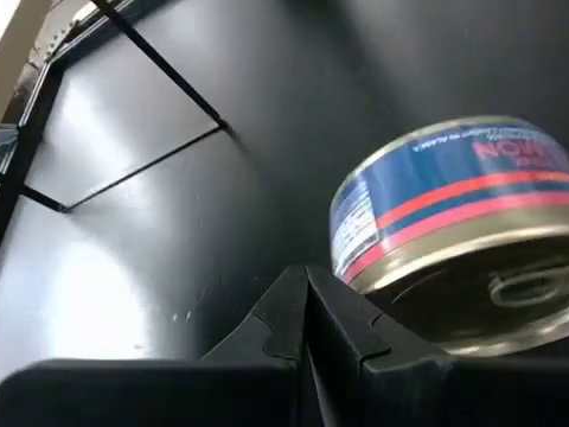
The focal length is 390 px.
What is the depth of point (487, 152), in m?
0.095
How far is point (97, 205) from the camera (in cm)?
34.7
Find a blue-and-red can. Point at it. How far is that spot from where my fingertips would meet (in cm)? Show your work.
Where the fingertips would meet: pixel (308, 284), depth ≈ 11.0 cm
Blue-and-red can: pixel (490, 247), depth ≈ 8.3 cm
Ahead = object depth − fingertip depth = 8.3 − 11.0 = -2.7 cm
Right of the fingertips ≈ 3.7 cm
Down from the fingertips ≈ -1.2 cm
Total distance = √(ahead² + right² + down²) = √((-2.7)² + 3.7² + (-1.2)²) = 4.7 cm
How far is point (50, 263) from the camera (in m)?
0.347
